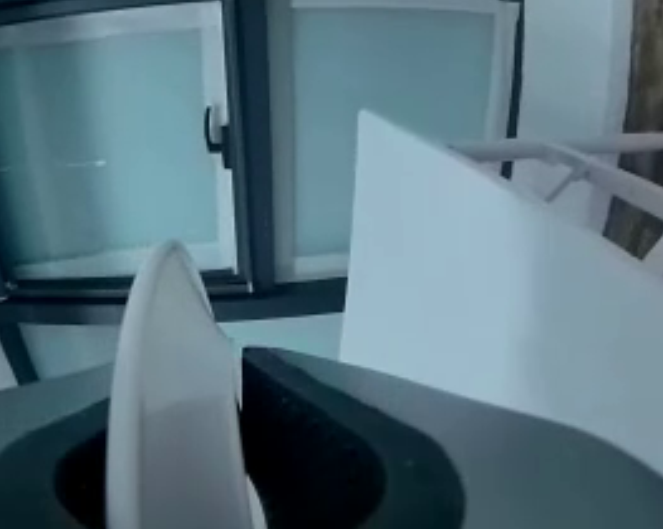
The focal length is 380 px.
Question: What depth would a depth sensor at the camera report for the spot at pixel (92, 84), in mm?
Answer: 690 mm

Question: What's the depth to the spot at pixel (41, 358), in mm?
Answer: 1057 mm

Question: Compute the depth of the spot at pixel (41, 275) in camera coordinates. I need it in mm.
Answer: 925 mm

